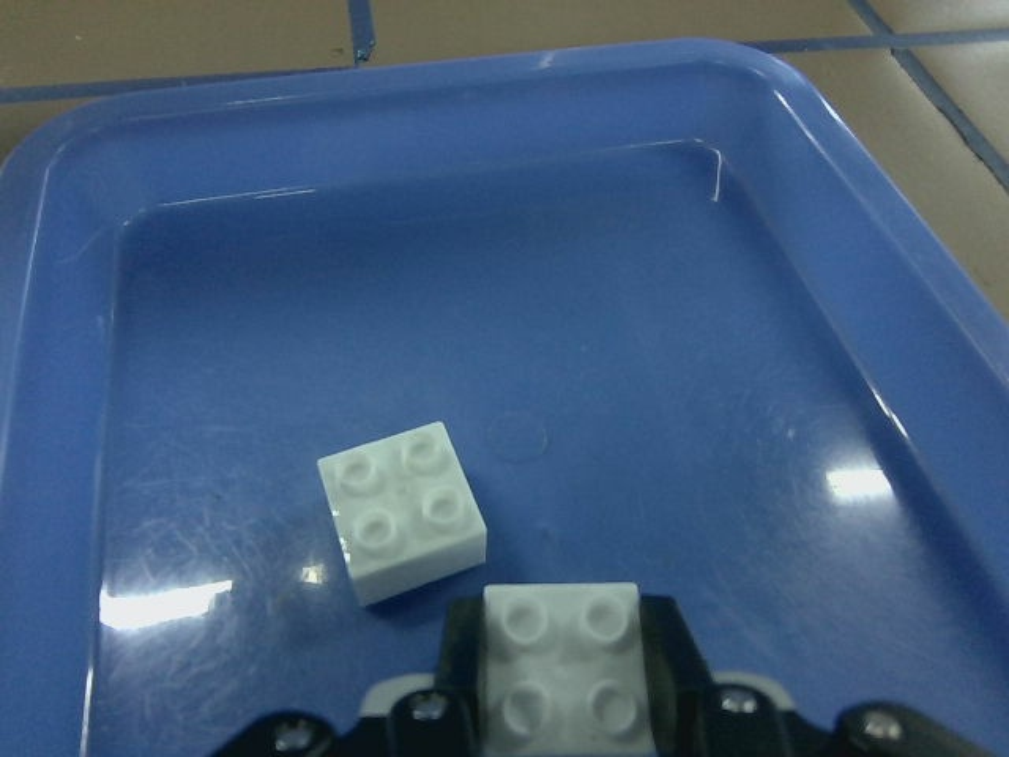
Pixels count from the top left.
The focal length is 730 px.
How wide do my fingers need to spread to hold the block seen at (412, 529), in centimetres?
3.1
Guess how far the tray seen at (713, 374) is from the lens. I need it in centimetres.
21.9
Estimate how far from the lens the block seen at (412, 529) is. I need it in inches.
6.6
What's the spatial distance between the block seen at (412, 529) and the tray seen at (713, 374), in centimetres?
10.4
